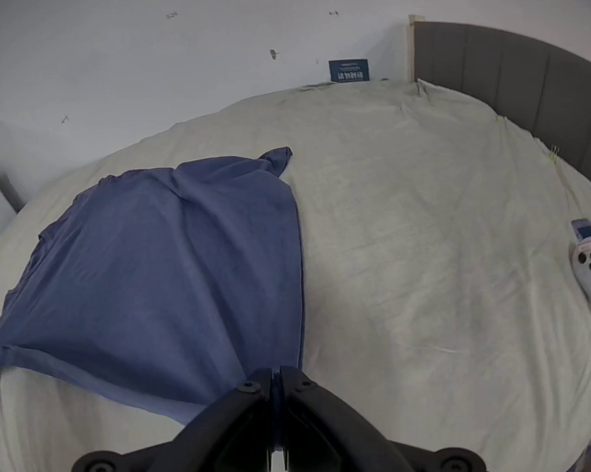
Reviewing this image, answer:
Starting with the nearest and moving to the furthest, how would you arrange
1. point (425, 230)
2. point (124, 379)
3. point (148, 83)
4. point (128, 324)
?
point (124, 379) < point (128, 324) < point (425, 230) < point (148, 83)

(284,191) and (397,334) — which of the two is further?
(284,191)

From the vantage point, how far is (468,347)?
17.2 centimetres

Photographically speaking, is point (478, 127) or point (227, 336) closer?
point (227, 336)

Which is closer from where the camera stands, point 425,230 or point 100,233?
point 425,230

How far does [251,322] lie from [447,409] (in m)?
0.188

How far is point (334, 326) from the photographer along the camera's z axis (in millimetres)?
209

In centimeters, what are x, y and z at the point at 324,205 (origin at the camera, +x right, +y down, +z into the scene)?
(3.8, -4.1, 32.4)

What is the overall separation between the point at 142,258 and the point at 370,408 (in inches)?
12.20

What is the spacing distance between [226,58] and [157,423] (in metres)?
1.094

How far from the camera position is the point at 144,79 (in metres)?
0.752

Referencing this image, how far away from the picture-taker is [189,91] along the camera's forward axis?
841 millimetres

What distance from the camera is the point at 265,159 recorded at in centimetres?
40.4

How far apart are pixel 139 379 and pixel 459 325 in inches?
12.19

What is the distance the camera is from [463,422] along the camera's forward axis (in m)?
0.128

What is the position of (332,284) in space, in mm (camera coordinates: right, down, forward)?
(38, 47, 240)

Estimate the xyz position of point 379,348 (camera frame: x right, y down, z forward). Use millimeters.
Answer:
(73, 95, 188)

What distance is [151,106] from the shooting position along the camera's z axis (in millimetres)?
834

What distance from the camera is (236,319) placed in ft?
0.690

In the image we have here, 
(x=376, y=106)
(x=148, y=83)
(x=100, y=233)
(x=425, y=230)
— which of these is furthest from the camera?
(x=148, y=83)

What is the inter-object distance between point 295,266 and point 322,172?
19.1cm

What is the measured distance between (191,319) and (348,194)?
0.829 ft

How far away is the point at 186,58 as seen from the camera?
0.750m
